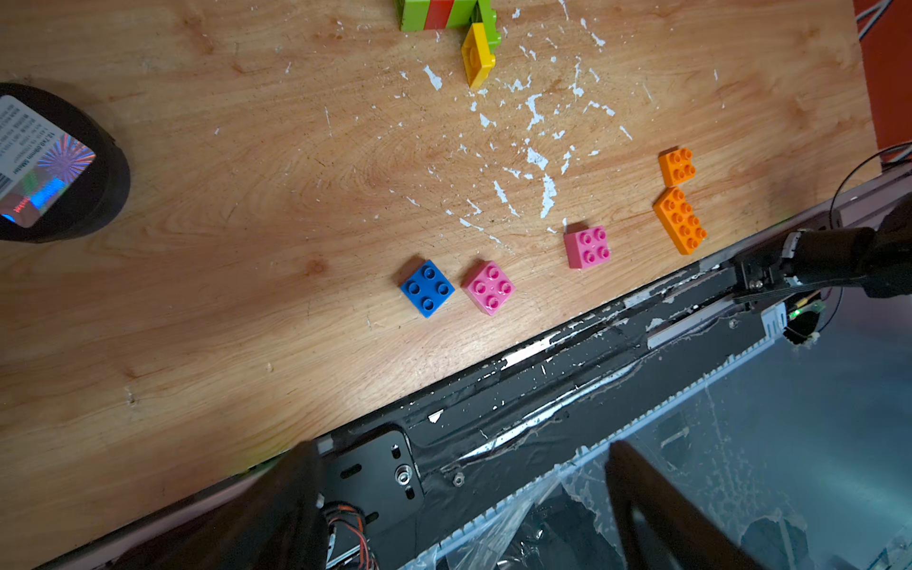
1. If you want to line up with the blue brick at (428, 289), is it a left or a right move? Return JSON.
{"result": "left"}
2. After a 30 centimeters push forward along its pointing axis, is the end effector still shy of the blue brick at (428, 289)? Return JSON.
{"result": false}
